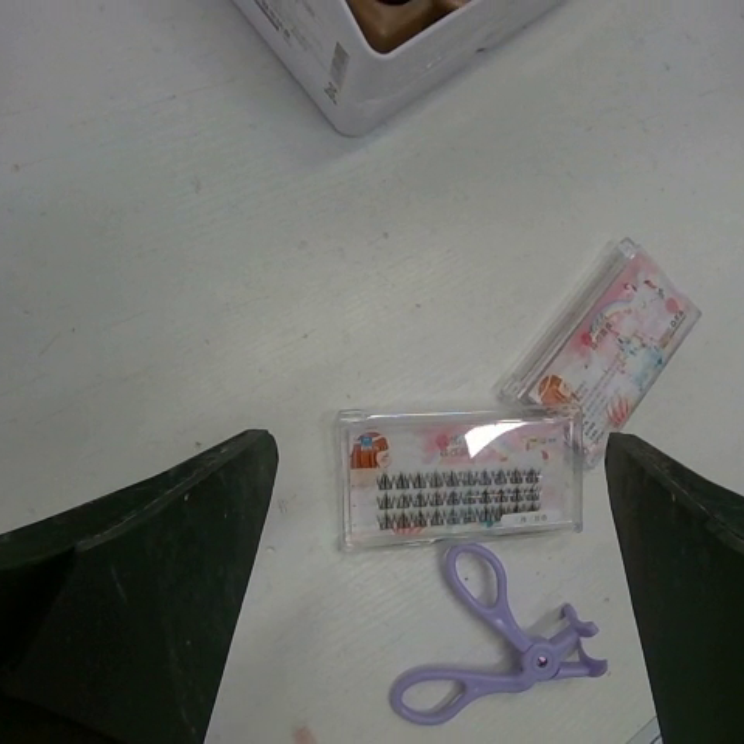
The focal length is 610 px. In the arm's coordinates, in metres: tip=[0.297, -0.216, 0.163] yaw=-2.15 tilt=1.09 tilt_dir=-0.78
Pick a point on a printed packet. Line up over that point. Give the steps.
Printed packet: pixel (605, 352)
Going straight down, the gripper lands at: (339, 463)
Error right in the image ≈ 0.134 m
Error up in the image ≈ 0.060 m
Image right, in the arm's axes = (cos(yaw), sin(yaw)) = (cos(-2.15), sin(-2.15)) = (-0.547, -0.837)
Image up, in the arm's axes = (-sin(yaw), cos(yaw)) = (0.837, -0.547)
Move = error right × image right + error up × image up = 0.134 × (-0.547, -0.837) + 0.060 × (0.837, -0.547) = (-0.023, -0.145) m
Goal = tip + move = (0.297, -0.216) + (-0.023, -0.145) = (0.274, -0.361) m
Length of the move = √((-0.023)² + (-0.145)²) = 0.147 m
Already lined up (within 0.02 m)? 0.147 ≥ 0.02, so no
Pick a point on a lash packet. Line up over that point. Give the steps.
Lash packet: pixel (458, 478)
Going straight down, the gripper lands at: (339, 463)
Error right in the image ≈ 0.056 m
Error up in the image ≈ -0.007 m
Image right, in the arm's axes = (cos(yaw), sin(yaw)) = (cos(-2.15), sin(-2.15)) = (-0.547, -0.837)
Image up, in the arm's axes = (-sin(yaw), cos(yaw)) = (0.837, -0.547)
Move = error right × image right + error up × image up = 0.056 × (-0.547, -0.837) + (-0.007) × (0.837, -0.547) = (-0.036, -0.043) m
Goal = tip + move = (0.297, -0.216) + (-0.036, -0.043) = (0.261, -0.259) m
Length of the move = √((-0.036)² + (-0.043)²) = 0.056 m
Already lined up (within 0.02 m)? 0.056 ≥ 0.02, so no
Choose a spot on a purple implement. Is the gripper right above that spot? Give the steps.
Purple implement: pixel (541, 662)
Going straight down, the gripper lands at: (339, 463)
Error right in the image ≈ 0.098 m
Error up in the image ≈ -0.094 m
Image right, in the arm's axes = (cos(yaw), sin(yaw)) = (cos(-2.15), sin(-2.15)) = (-0.547, -0.837)
Image up, in the arm's axes = (-sin(yaw), cos(yaw)) = (0.837, -0.547)
Move = error right × image right + error up × image up = 0.098 × (-0.547, -0.837) + (-0.094) × (0.837, -0.547) = (-0.132, -0.031) m
Goal = tip + move = (0.297, -0.216) + (-0.132, -0.031) = (0.165, -0.247) m
Length of the move = √((-0.132)² + (-0.031)²) = 0.136 m
Lined up (within 0.02 m)? 0.136 ≥ 0.02, so no
